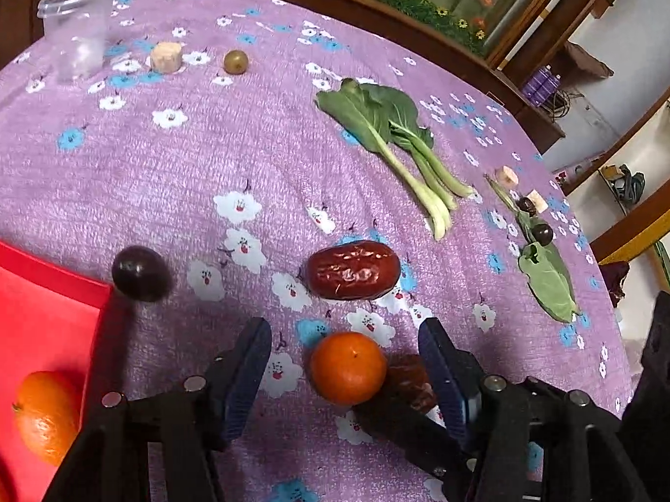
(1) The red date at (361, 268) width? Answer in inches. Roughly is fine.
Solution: 1
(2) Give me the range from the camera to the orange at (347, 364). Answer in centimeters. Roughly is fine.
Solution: 12
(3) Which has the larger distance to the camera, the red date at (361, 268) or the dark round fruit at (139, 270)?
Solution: red date
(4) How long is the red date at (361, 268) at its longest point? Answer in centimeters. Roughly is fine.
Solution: 5
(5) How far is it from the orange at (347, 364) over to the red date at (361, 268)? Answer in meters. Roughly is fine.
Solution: 0.05
